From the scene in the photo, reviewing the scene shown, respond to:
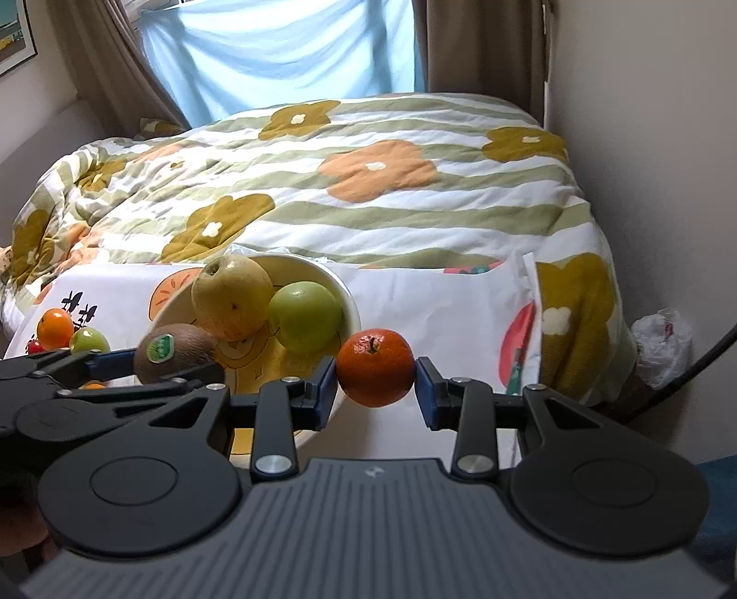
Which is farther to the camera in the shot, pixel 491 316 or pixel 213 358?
pixel 491 316

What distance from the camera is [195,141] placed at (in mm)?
1085

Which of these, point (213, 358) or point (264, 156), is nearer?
point (213, 358)

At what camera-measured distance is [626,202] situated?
0.68 m

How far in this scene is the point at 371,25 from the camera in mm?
1136

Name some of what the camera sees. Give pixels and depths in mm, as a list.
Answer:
- tangerine (374, 367): 124 mm

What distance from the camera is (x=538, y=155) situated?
71.9 centimetres

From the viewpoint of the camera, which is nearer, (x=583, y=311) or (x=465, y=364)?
(x=465, y=364)

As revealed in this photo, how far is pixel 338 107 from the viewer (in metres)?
1.05

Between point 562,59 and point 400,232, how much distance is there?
2.967ft

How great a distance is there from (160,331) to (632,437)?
24.0 centimetres

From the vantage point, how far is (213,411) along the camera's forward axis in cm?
7.6

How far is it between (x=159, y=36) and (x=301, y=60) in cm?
78.8

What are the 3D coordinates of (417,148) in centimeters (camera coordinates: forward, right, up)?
(83.3, 11.4, 35.3)

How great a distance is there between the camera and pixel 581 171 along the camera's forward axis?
0.90 metres

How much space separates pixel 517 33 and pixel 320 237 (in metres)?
1.10

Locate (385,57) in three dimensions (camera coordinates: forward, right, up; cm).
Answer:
(124.7, 5.3, 98.2)

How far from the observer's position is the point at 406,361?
0.13 m
